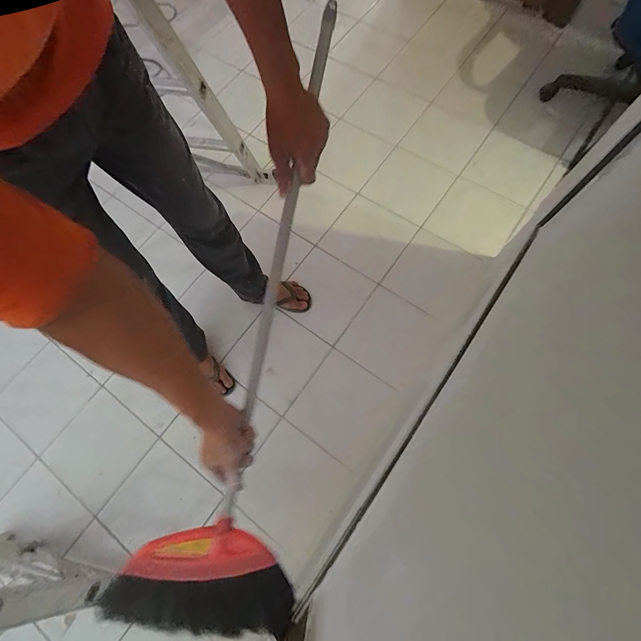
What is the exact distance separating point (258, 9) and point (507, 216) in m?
1.231

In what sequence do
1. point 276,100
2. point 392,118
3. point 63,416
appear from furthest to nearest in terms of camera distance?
1. point 392,118
2. point 63,416
3. point 276,100

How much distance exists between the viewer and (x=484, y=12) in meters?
1.582

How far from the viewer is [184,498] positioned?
0.981m

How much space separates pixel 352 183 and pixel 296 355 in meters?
0.780

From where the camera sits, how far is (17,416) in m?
1.083

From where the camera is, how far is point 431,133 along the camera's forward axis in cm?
153.2

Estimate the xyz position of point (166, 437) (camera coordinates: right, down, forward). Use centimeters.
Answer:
(-52.7, 40.6, 102.0)

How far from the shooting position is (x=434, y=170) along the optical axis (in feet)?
4.428

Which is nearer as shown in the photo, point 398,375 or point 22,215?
point 22,215

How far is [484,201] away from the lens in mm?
1293

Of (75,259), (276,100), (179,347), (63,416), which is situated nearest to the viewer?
(75,259)

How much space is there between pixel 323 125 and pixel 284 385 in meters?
0.821

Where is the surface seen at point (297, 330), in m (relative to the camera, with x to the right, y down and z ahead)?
(-0.086, 0.044, 1.140)

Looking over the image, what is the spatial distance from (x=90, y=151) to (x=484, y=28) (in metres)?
1.983

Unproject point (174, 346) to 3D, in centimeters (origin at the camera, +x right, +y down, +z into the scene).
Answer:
(-18.0, 3.3, 37.2)

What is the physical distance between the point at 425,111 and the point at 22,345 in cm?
209.3

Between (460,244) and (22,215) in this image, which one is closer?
(22,215)

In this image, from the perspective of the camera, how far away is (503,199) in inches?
50.38

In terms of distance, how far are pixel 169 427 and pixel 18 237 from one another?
3.208 ft

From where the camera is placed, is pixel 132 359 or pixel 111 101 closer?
pixel 132 359

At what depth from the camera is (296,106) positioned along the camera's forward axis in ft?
1.447

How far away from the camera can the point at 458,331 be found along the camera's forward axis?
110.3 centimetres
